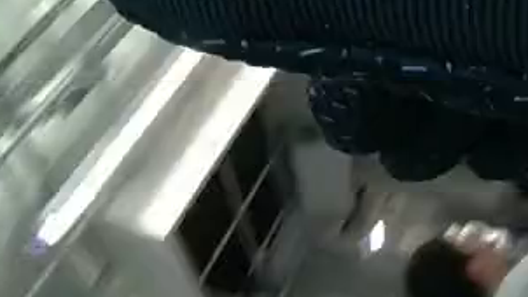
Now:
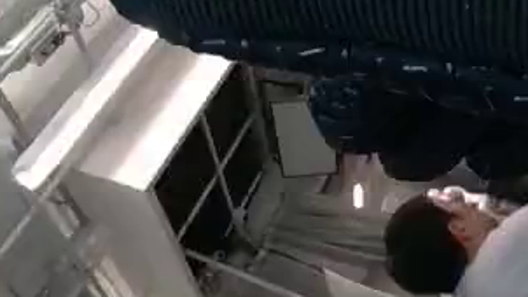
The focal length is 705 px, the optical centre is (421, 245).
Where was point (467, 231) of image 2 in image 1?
[486, 270]
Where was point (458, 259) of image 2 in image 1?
out of view
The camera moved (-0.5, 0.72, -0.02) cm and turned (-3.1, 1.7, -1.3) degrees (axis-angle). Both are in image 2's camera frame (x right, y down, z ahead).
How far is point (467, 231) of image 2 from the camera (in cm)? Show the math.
In image 1: (486, 270)
Lens distortion: small
With the camera's turn undone = (486, 270) rotated by (3.1, -1.7, 1.3) degrees = (465, 233)
Parallax in x = 465 - 467 = -2 px, too small to triangulate
Estimated depth ≈ 130.0 cm
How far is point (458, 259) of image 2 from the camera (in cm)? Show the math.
In image 1: out of view, so can't triangulate
Estimated depth ≈ 128.9 cm
